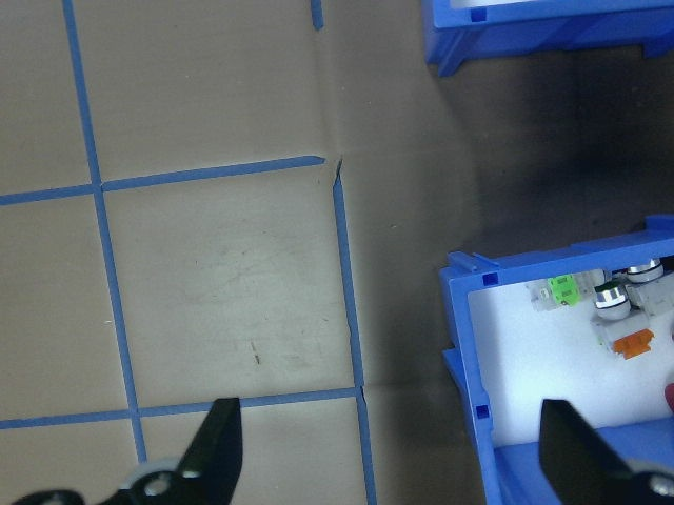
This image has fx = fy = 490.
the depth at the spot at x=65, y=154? 489 millimeters
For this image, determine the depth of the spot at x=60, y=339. 509 millimeters
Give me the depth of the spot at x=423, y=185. 473 millimeters
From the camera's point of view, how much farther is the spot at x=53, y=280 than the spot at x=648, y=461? 104 millimeters
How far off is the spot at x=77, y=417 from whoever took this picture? 517 millimeters
